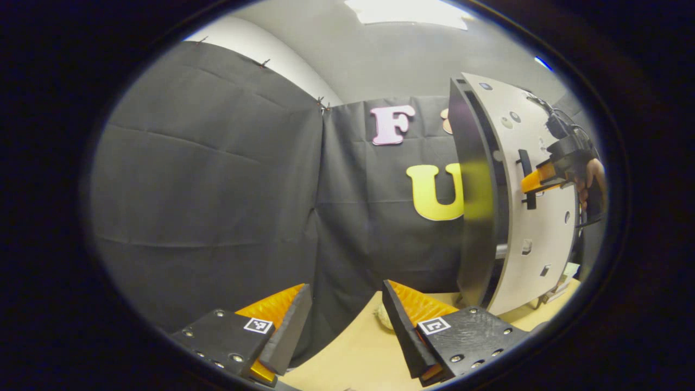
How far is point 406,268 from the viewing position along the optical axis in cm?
92.5

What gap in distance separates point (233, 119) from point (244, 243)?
2.223ft

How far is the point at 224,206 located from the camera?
2.001 ft

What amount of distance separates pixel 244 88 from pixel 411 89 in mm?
2754

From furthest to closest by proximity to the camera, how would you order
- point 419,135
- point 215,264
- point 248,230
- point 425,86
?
point 425,86, point 419,135, point 248,230, point 215,264

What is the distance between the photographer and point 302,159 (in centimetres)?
109.1

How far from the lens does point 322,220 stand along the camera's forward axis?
1.116 meters

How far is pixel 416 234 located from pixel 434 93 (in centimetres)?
281.2

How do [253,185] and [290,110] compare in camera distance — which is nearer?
[253,185]

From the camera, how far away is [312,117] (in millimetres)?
1157

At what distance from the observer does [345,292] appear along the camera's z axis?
3.401 feet

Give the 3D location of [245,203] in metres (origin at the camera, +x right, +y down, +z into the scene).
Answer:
(-0.480, 0.031, 0.717)

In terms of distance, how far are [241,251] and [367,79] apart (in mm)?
3181

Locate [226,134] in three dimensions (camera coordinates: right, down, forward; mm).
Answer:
(-552, -330, 600)

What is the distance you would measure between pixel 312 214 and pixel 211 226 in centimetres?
67.8

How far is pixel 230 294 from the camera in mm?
532

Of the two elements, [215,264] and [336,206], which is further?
[336,206]

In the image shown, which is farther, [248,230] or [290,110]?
[290,110]

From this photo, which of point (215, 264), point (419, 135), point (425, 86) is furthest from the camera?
point (425, 86)

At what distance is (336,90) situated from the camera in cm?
273.6

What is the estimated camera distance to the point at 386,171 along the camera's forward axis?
98.2 centimetres

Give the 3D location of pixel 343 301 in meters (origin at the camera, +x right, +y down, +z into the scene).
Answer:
(-0.027, 0.831, 1.034)

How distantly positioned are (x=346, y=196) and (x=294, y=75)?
6.629 ft
